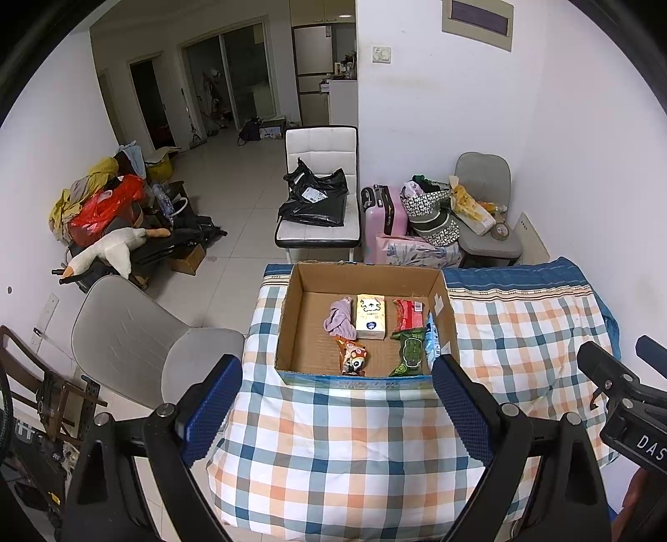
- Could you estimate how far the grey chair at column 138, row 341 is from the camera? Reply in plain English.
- From the viewpoint of this photo, the grey chair at column 138, row 341 is 71.9 centimetres away.
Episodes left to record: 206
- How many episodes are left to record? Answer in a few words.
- 206 episodes
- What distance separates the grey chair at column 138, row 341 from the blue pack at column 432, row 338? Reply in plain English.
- Going straight from the grey chair at column 138, row 341 to the blue pack at column 432, row 338 covers 96.8 centimetres.
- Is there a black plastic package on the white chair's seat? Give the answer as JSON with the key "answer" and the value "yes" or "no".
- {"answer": "yes"}
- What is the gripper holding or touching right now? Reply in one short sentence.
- The gripper isn't holding anything.
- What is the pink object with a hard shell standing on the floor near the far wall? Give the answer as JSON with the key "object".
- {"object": "suitcase"}
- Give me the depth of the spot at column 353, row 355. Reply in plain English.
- The distance between the camera and the spot at column 353, row 355 comes out to 49.2 centimetres.
